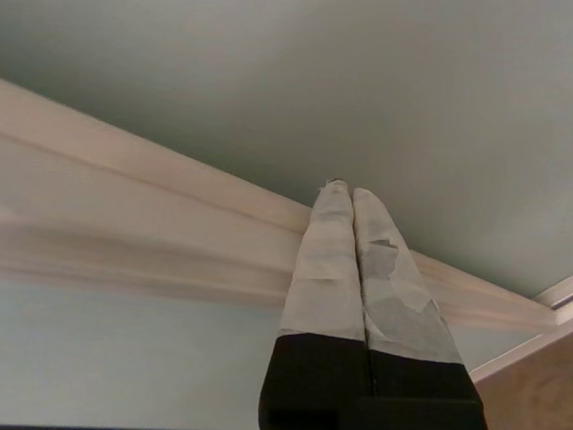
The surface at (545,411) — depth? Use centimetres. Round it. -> 56
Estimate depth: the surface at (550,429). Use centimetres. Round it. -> 54
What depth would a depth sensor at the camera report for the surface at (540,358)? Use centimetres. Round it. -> 58
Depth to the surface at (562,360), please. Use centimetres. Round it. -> 57
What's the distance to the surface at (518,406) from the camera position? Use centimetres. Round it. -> 59
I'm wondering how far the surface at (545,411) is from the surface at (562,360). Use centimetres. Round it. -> 8
